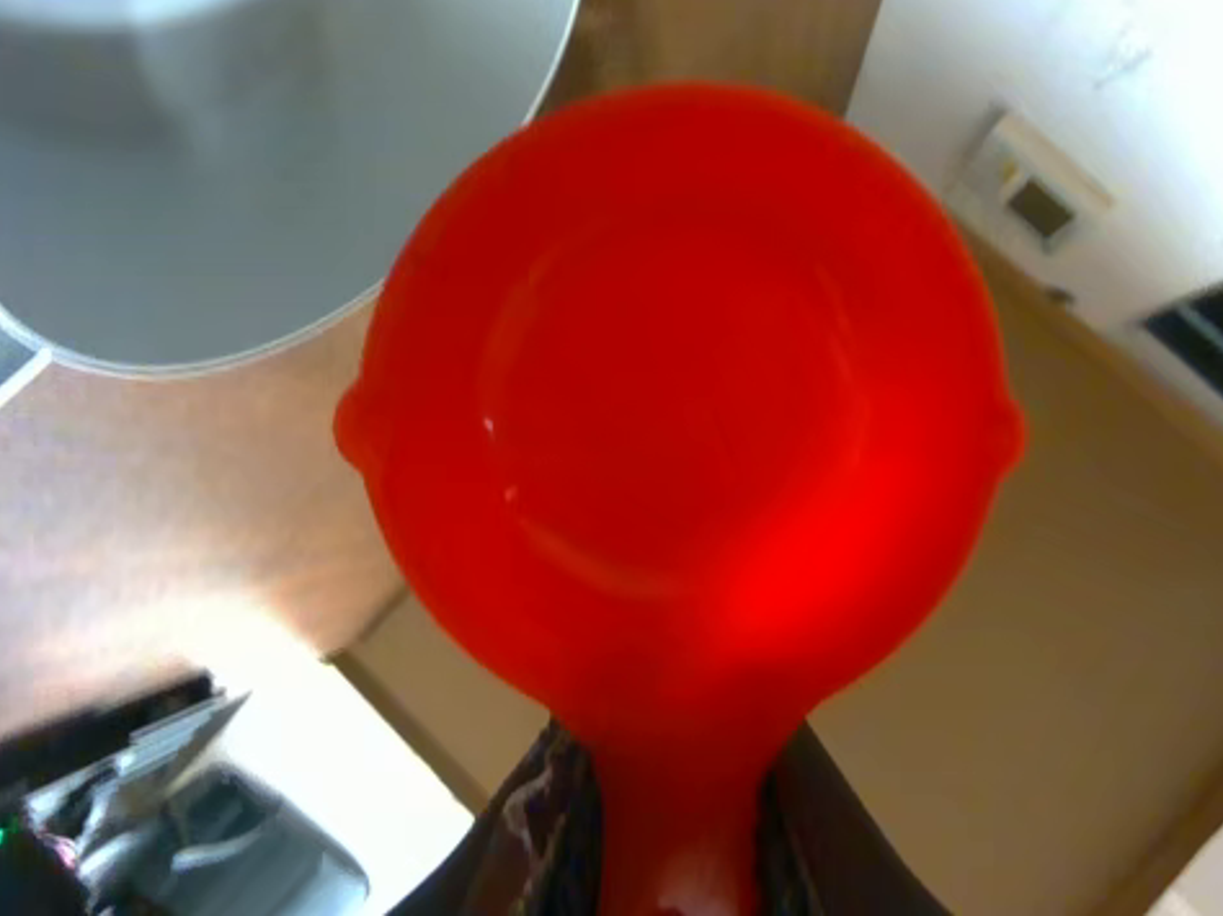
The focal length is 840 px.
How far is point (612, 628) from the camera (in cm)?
7.7
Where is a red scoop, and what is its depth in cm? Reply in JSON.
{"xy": [679, 424], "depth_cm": 7.7}
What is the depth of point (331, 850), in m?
2.29
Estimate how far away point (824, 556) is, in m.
0.08
